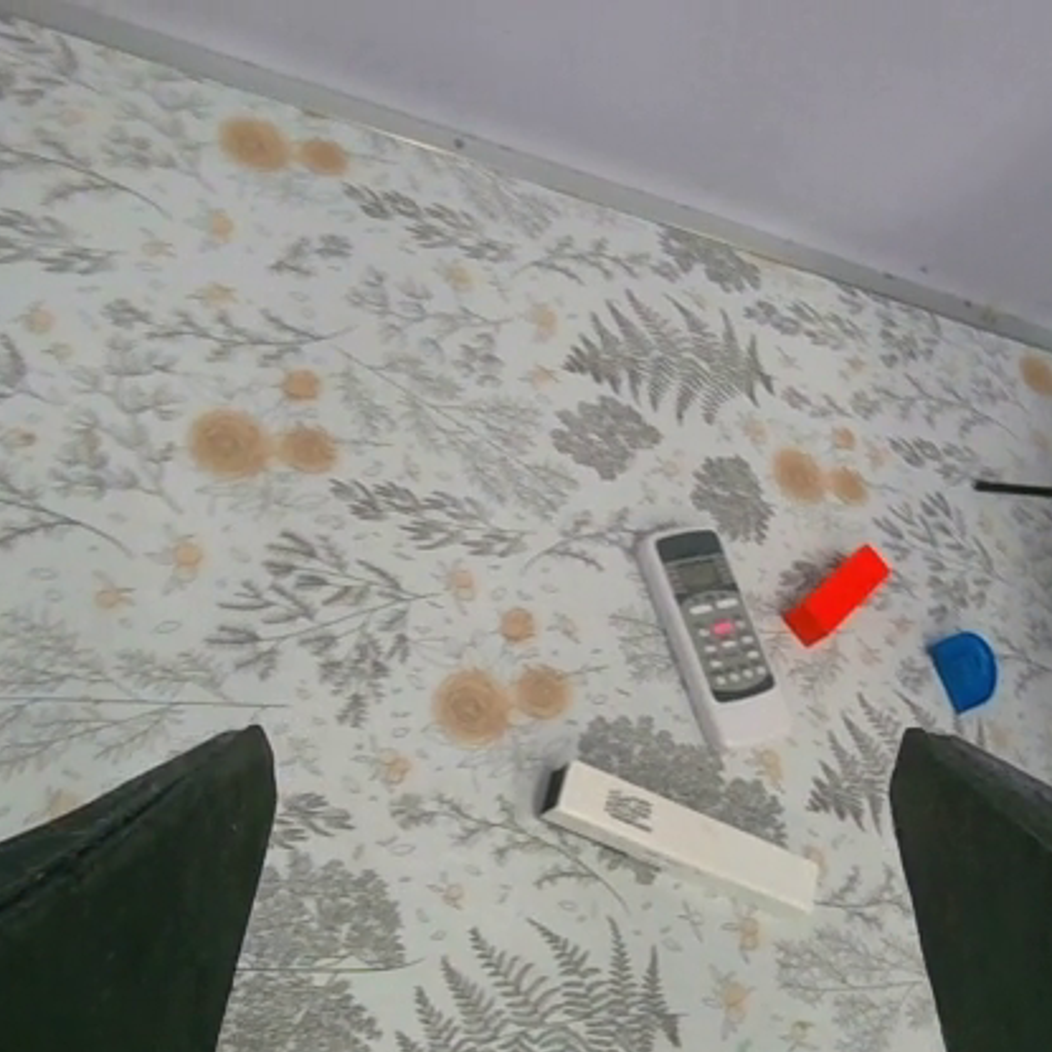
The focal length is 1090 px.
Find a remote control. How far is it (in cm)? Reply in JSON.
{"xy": [736, 698], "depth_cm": 61.0}
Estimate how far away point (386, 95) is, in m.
0.678
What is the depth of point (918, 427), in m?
0.790
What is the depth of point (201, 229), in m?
0.594
